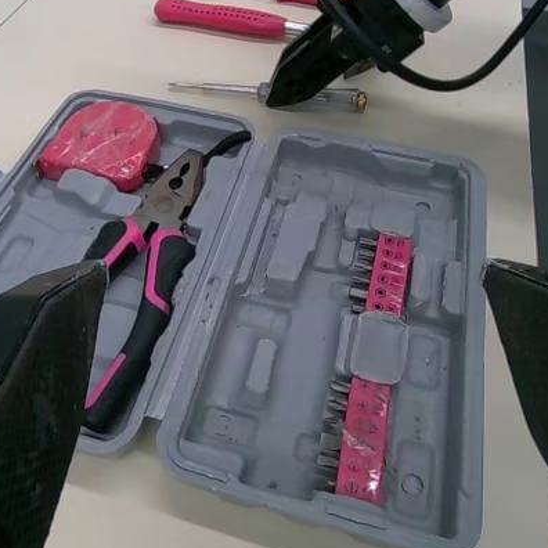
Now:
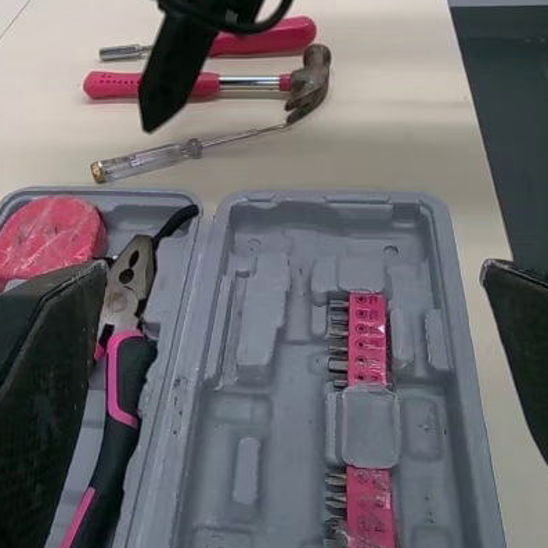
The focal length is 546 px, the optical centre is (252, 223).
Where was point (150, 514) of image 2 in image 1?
[171, 384]
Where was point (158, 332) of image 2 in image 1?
[198, 237]
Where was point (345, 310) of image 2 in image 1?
[372, 248]
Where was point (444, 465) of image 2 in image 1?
[439, 395]
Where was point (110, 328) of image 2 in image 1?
[154, 225]
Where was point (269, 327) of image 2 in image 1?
[301, 249]
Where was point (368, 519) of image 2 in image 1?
[365, 422]
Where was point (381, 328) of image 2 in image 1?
[403, 268]
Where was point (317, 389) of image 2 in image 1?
[335, 312]
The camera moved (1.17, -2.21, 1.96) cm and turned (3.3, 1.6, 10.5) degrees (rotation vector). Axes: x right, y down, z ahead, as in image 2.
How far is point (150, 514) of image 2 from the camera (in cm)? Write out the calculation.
In image 1: (171, 384)
Lens distortion: small
Without the rotation = (171, 384) rotated by (-3.3, -1.6, -10.5) degrees = (188, 433)
Parallax in y = 433 − 514 = -81 px
Pixels from centre = 433 − 223 = 210 px
Depth = (focal length × move down − pixels from centre × move ahead) / parallax = (546 × (-2.21) − 210 × 1.96) / (-81) = (-1206.66 − 411.6) / (-81) = -1618.26 / (-81) = 20.0 cm
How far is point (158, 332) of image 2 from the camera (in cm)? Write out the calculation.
In image 1: (198, 237)
Lens distortion: small
Without the rotation = (198, 237) rotated by (-3.3, -1.6, -10.5) degrees = (189, 280)
Parallax in y = 280 − 332 = -52 px
Pixels from centre = 280 − 223 = 57 px
Depth = (focal length × move down − pixels from centre × move ahead) / parallax = (546 × (-2.21) − 57 × 1.96) / (-52) = (-1206.66 − 111.72) / (-52) = -1318.38 / (-52) = 25.4 cm
